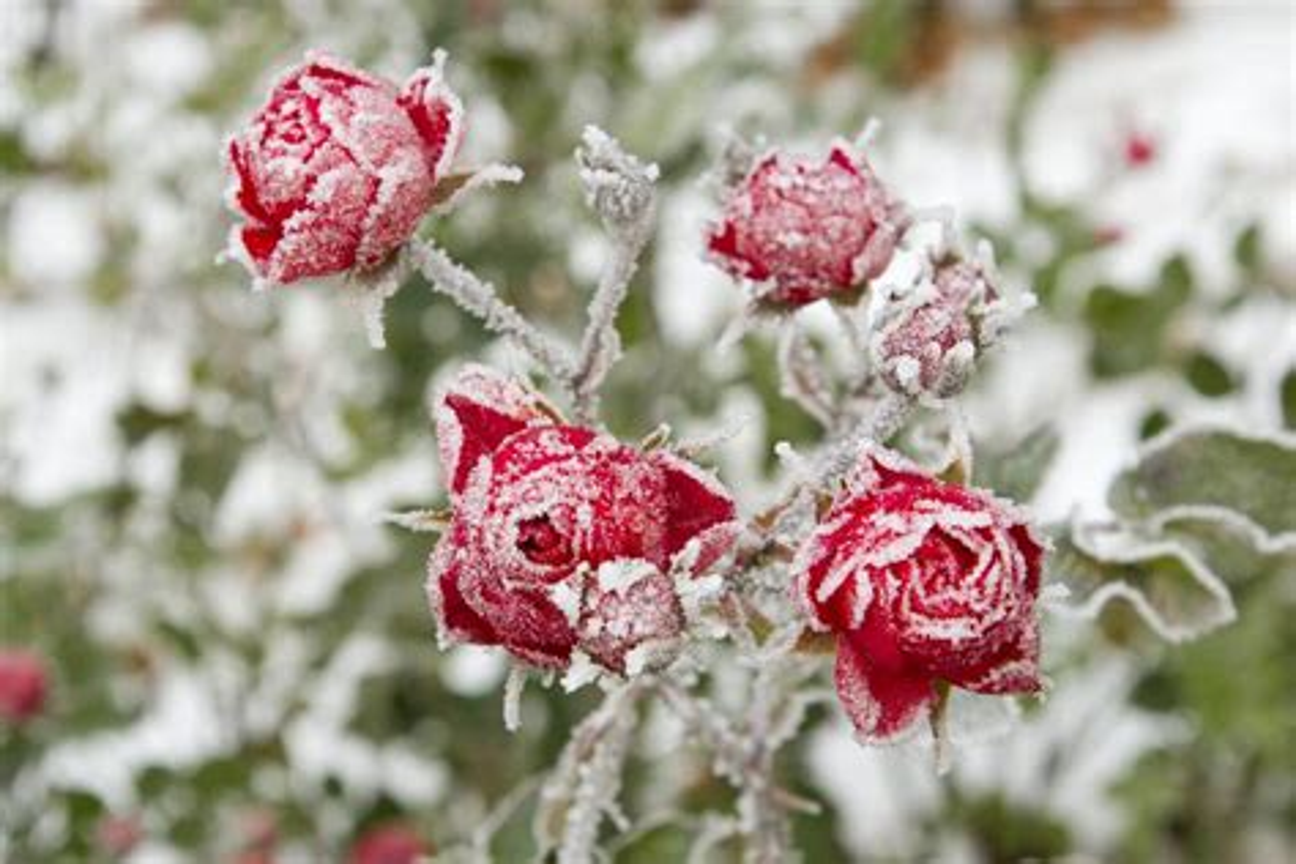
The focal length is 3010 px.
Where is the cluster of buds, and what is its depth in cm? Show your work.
Pixel: (652, 509)
Endpoints: (236, 138), (1034, 652)
Size in the image = √((1034 − 236)² + (652 − 138)²) = 949 px
True size ≈ 15.5 cm
Depth = focal length × true size / size in the image = 3010 × 15.5 / 949 = 49.2 cm
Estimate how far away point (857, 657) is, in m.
0.49
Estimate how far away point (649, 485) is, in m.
0.49
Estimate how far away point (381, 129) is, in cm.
51.6
